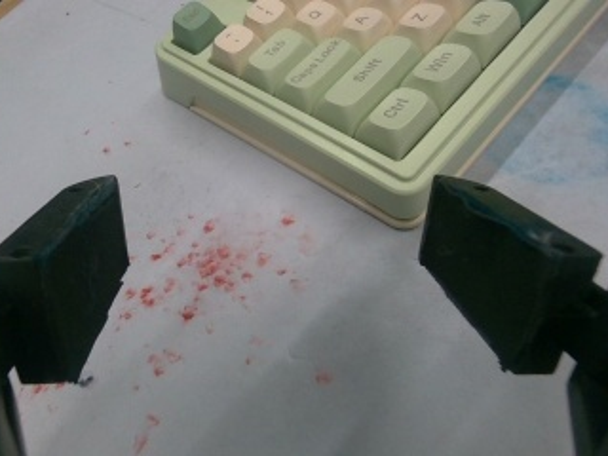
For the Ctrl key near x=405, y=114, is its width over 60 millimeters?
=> no
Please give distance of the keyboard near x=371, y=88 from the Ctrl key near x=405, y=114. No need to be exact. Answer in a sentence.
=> Between the keyboard near x=371, y=88 and the Ctrl key near x=405, y=114, the distance is 16 millimeters.
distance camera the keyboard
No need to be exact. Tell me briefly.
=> The camera is separated from the keyboard by 137 millimeters.
